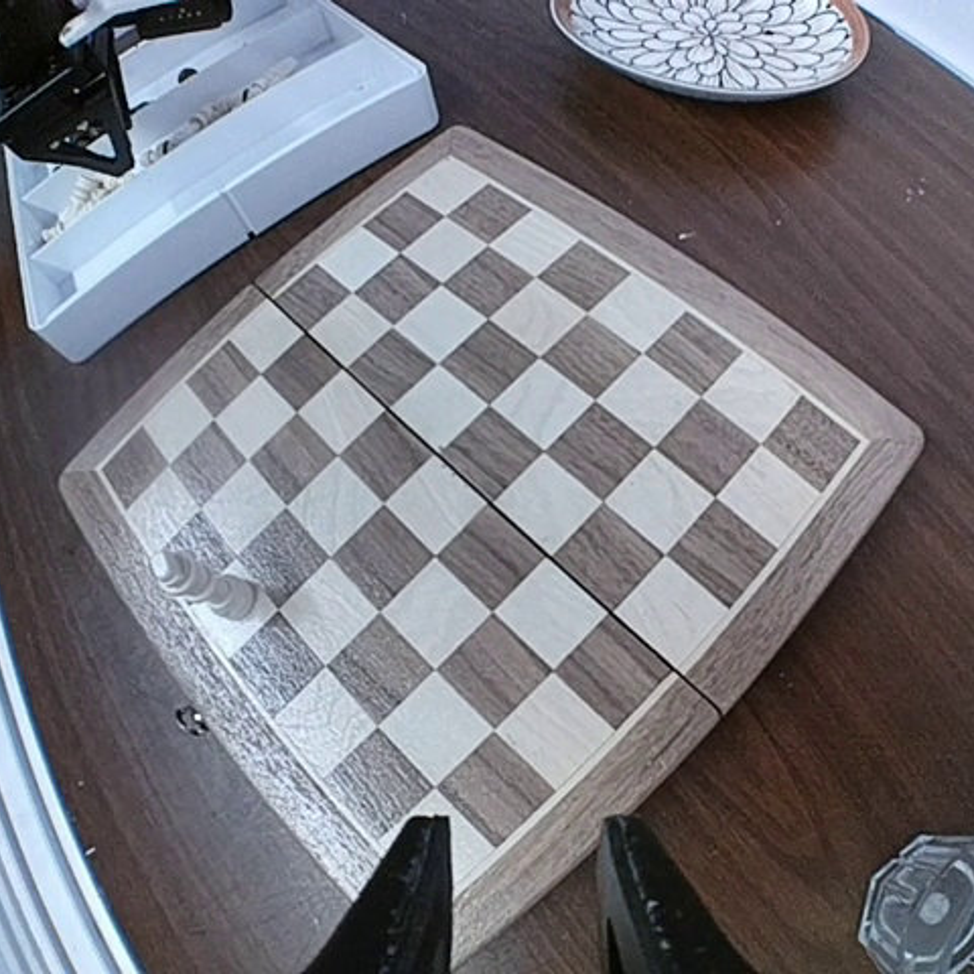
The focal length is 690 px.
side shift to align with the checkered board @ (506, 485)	Left by 0.5 centimeters.
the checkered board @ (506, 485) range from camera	26.2 centimeters.
